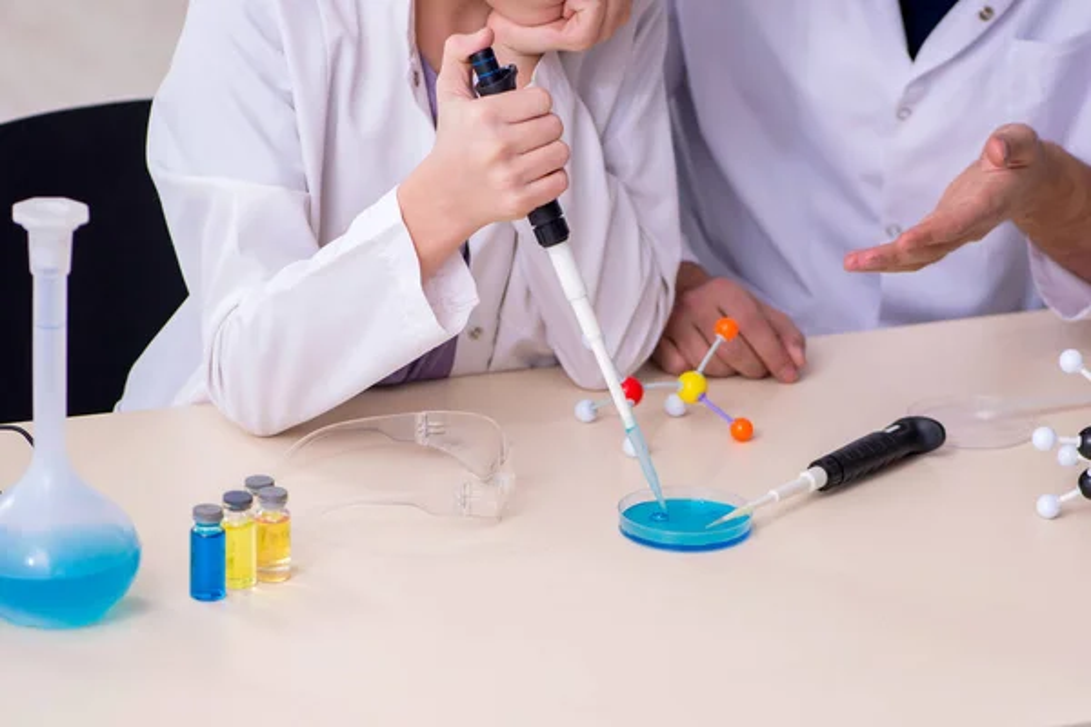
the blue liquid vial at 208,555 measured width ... 0.02 metres
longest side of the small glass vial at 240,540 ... 0.06 metres
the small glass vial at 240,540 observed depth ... 1.30 metres
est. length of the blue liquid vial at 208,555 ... 0.05 metres
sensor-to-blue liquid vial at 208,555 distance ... 1.28 metres
